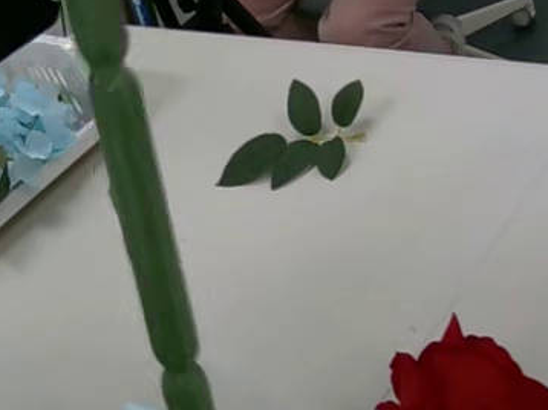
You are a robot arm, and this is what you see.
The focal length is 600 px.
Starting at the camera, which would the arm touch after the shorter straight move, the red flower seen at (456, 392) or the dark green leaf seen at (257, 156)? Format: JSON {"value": "the red flower"}
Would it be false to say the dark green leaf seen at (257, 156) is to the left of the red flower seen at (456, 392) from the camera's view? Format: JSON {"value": "no"}
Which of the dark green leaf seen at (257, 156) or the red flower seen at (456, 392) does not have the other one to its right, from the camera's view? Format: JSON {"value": "the red flower"}
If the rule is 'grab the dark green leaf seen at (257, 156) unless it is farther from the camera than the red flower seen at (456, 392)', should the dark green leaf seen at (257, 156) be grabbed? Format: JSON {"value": "no"}
